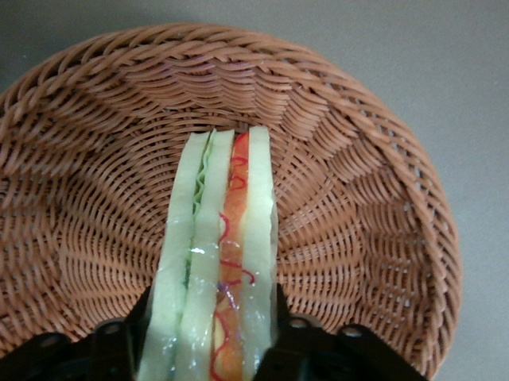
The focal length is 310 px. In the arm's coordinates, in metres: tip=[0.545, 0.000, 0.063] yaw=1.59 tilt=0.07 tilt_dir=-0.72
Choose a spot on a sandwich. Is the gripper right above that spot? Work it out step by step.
Sandwich: pixel (219, 254)
Where the gripper would land: (233, 292)
Error right in the picture ≈ -0.001 m
Error up in the picture ≈ 0.034 m
Picture right, in the arm's axes = (cos(yaw), sin(yaw)) = (cos(1.59), sin(1.59)) = (-0.019, 1.000)
Picture up, in the arm's axes = (-sin(yaw), cos(yaw)) = (-1.000, -0.019)
Move = error right · picture right + error up · picture up = -0.001 · (-0.019, 1.000) + 0.034 · (-1.000, -0.019) = (-0.034, -0.002) m
Goal = tip + move = (0.545, 0.000) + (-0.034, -0.002) = (0.511, -0.002) m
Length of the move = √((-0.034)² + (-0.002)²) = 0.034 m
Lined up (within 0.02 m)? 0.034 ≥ 0.02, so no
